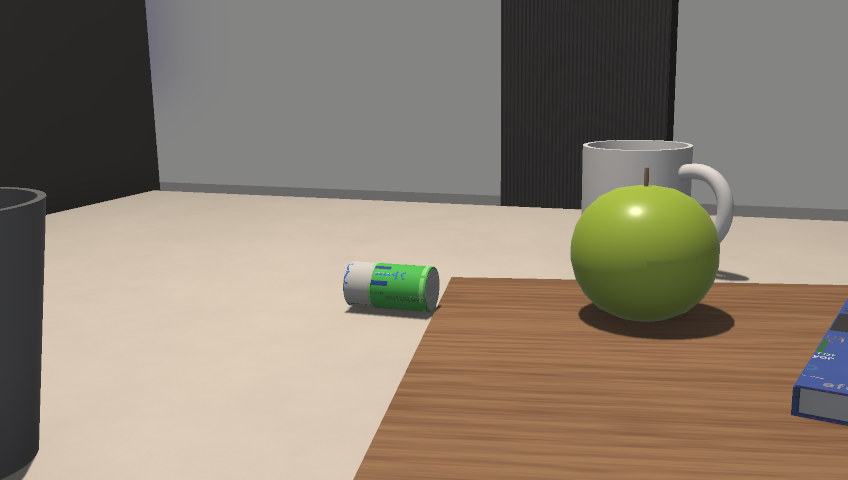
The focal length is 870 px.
So how far away from us is the point at (104,339) in this picture, in centimetres? 46.1
Compare the battery at (391,286) with the point at (383,456): which one is closer to the camera? point at (383,456)
distance camera the point at (11,322)
Report lengths in centimetres. 29.8
